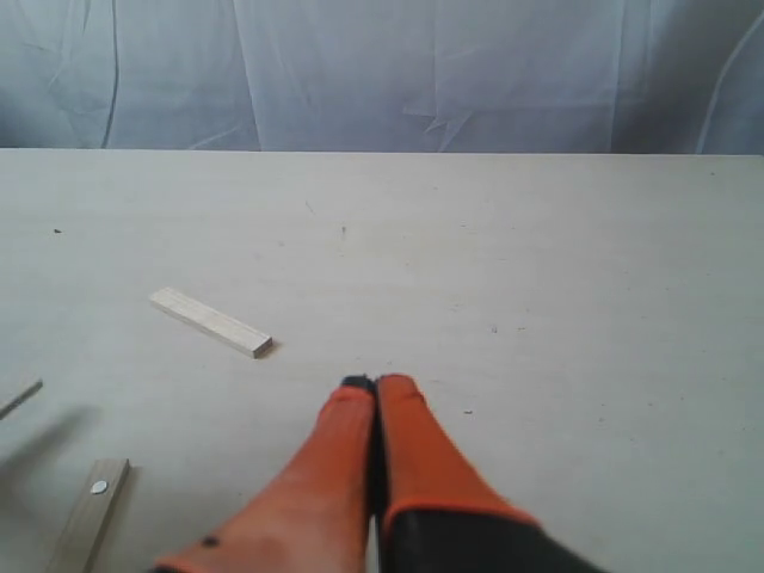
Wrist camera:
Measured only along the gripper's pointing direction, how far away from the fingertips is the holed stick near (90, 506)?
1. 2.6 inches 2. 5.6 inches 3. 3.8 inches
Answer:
2. 5.6 inches
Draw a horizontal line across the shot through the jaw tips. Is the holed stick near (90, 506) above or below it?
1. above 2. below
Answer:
2. below
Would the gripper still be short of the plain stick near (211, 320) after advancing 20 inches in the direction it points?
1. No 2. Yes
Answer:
1. No
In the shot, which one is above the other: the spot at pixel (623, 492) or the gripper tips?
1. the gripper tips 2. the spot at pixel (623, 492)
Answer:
1. the gripper tips
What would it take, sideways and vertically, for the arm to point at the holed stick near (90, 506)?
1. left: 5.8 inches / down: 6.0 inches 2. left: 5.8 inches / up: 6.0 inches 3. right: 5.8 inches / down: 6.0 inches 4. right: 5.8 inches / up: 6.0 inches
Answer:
1. left: 5.8 inches / down: 6.0 inches
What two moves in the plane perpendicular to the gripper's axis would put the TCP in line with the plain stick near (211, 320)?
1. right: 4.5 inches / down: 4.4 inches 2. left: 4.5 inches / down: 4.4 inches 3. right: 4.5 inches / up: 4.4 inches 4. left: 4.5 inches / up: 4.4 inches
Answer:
2. left: 4.5 inches / down: 4.4 inches
